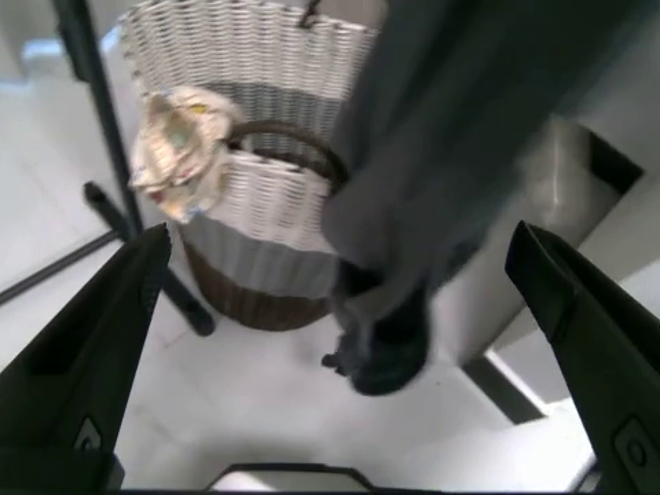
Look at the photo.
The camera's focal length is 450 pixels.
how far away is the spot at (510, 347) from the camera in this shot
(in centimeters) 81.2cm
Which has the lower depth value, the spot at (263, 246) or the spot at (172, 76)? the spot at (263, 246)
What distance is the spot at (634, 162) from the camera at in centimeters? 122.1cm
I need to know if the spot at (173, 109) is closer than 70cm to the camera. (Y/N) Y
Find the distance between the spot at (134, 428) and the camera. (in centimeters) 71.3cm
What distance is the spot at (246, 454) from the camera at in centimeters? 73.1cm
